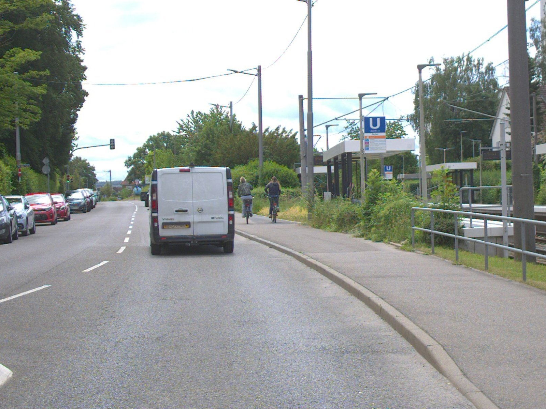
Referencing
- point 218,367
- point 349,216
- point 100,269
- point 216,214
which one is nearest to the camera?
point 218,367

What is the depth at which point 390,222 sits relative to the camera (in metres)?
30.3

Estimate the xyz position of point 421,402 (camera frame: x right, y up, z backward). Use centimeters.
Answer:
(103, -137, -812)

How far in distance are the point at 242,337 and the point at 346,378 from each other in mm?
2557

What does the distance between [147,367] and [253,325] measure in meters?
2.96

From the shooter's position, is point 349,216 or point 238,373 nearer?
point 238,373

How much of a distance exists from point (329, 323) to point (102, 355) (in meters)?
2.97

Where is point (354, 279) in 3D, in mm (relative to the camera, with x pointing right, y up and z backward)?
(1176, -1077, -16799)

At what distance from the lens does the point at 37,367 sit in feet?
31.7

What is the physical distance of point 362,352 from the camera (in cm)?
1054

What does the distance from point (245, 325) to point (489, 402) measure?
482 cm

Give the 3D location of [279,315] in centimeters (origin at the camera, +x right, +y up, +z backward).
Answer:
(8, -126, -1334)

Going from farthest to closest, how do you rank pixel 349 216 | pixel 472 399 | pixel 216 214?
pixel 349 216 > pixel 216 214 > pixel 472 399

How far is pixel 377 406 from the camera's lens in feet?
26.4

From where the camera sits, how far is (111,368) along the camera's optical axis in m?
9.52

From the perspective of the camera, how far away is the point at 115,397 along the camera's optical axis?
27.4 ft

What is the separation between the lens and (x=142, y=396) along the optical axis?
8.36m

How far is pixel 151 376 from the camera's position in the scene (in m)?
9.21

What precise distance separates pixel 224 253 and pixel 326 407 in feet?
58.4

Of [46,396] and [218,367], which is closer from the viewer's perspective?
[46,396]

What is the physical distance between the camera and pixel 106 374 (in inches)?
370

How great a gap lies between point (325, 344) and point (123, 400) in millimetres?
3129

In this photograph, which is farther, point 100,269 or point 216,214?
point 216,214
